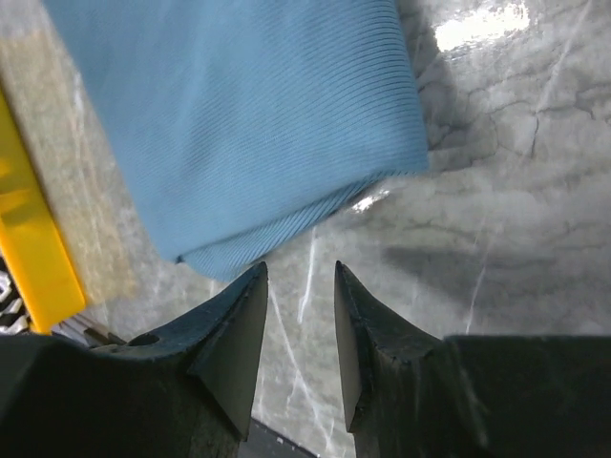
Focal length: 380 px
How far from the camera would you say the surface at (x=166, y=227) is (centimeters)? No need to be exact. That's 21 centimeters.
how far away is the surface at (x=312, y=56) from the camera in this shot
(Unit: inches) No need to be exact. I'd say 5 inches.
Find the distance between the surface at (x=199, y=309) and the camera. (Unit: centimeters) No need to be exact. 10 centimeters.
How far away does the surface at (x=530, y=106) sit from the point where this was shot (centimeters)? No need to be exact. Close to 11 centimeters.
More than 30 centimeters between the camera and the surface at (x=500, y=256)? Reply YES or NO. NO
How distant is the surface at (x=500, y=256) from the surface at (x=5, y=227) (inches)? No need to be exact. Approximately 21 inches.
